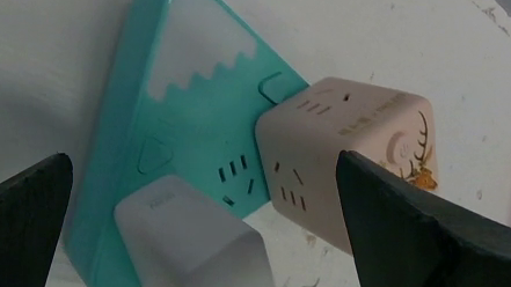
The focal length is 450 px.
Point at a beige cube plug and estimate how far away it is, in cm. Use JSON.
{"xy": [380, 123], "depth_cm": 17.5}
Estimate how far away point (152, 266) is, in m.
0.153
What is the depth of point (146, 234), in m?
0.154
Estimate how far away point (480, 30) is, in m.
0.369
